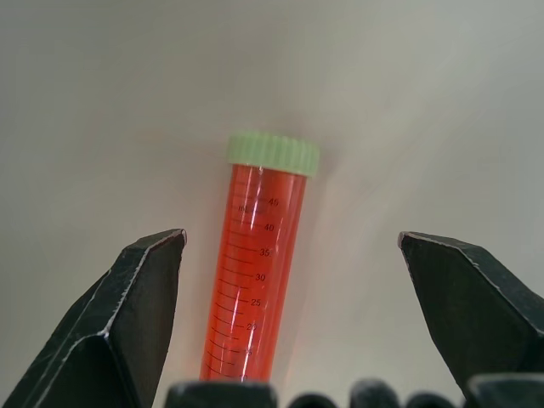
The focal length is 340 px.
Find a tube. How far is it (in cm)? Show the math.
Pixel: (254, 272)
Opposite edges: (218, 254), (291, 263)
Size in the image = sqrt((291 - 218)^2 + (263 - 254)^2) = 74 px
Physical size: about 2.9 cm
Depth = focal length * physical size / size in the image = 340 * 2.9 / 74 = 13.3 cm
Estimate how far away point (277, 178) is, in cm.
12.5
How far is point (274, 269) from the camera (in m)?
0.13
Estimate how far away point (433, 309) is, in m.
0.08
